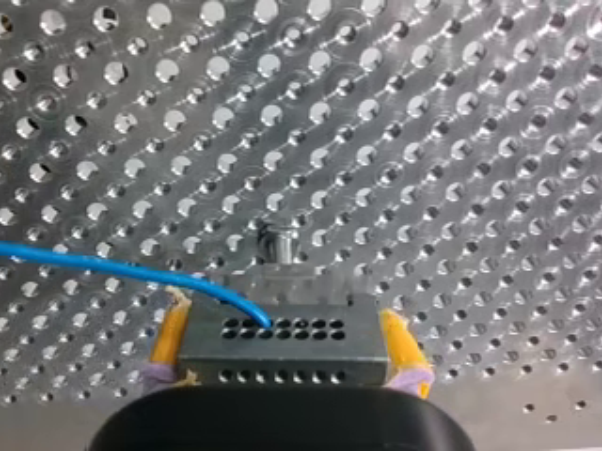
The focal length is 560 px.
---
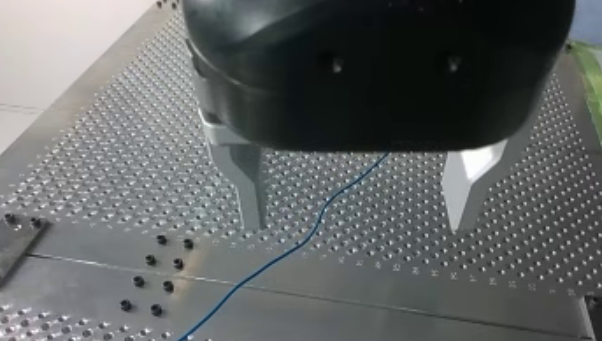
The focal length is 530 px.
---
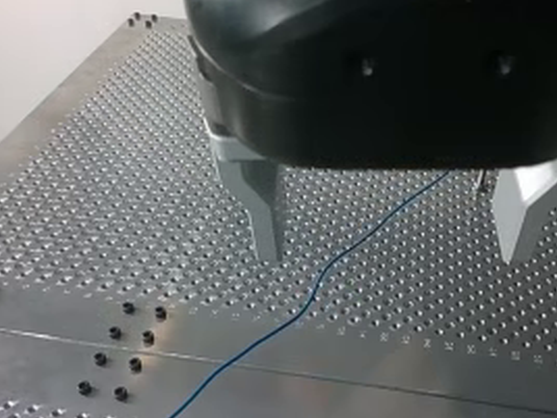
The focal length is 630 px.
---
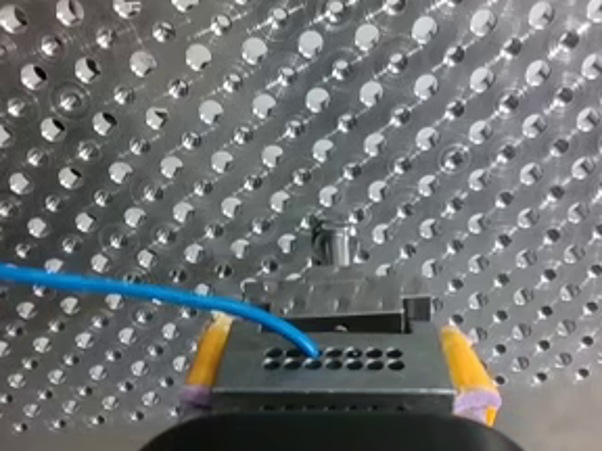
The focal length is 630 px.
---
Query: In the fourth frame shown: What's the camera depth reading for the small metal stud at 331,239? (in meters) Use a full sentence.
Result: The estimated depth of the small metal stud at 331,239 from the camera is 0.251m.
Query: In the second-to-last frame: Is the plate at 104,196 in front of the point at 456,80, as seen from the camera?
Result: Nope
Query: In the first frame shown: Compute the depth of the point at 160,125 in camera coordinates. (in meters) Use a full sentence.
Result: In camera coordinates, the point at 160,125 has a depth of 0.228m.
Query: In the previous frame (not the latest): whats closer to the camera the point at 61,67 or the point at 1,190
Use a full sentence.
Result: Of the point at 1,190 and the point at 61,67, the one nearer the lens is the point at 1,190.
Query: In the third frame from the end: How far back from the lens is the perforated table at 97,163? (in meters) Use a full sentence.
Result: The perforated table at 97,163 appears at a camera distance of 0.691m.
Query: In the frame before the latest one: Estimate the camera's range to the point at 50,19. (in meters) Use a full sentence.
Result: The z-distance from the camera to the point at 50,19 is 1.721m.
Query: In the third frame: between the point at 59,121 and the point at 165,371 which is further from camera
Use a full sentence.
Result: Of the point at 59,121 and the point at 165,371, the camera is farther from the point at 59,121.
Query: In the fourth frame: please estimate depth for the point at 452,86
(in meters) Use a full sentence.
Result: The point at 452,86 is at a depth of 0.227m.
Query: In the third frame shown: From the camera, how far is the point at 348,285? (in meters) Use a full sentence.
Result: The estimated depth of the point at 348,285 from the camera is 0.623m.
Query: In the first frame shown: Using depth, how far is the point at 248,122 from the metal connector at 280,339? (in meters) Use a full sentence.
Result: The direct distance between the point at 248,122 and the metal connector at 280,339 works out to 0.131m.
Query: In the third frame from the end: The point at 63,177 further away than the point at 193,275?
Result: Yep
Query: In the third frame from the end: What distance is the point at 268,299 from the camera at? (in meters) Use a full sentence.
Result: The camera is separated from the point at 268,299 by 0.524m.
